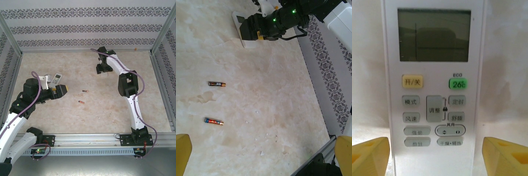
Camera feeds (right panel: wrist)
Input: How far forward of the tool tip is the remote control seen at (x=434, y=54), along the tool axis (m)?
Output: Approximately 0.011 meters.
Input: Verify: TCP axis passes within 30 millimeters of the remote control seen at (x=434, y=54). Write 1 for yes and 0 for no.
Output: 0
